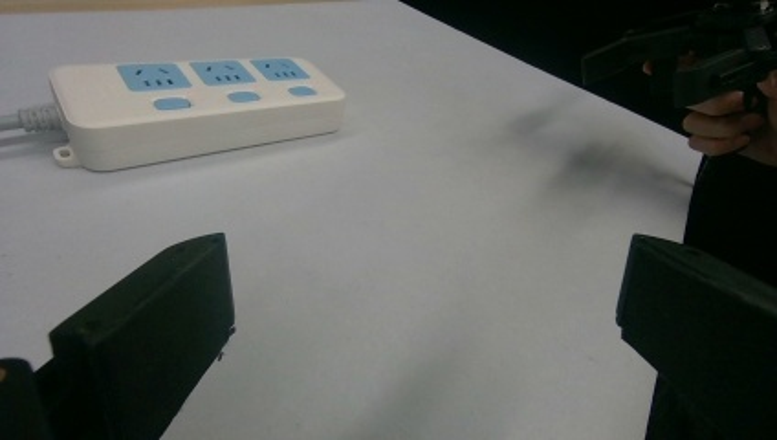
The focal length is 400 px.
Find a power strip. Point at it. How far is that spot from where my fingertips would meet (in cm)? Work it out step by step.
Where the fingertips would meet: at (424, 243), depth ≈ 11.2 cm
Power strip: at (147, 112), depth ≈ 21.3 cm
Ahead = object depth - fingertip depth = 21.3 - 11.2 = 10.1 cm
Right of the fingertips ≈ -14.0 cm
Down from the fingertips ≈ -6.4 cm
Total distance = √(ahead² + right² + down²) = √(10.1² + (-14.0)² + (-6.4)²) = 18.4 cm
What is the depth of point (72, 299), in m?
0.157
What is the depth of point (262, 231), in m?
0.209
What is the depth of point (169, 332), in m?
0.067
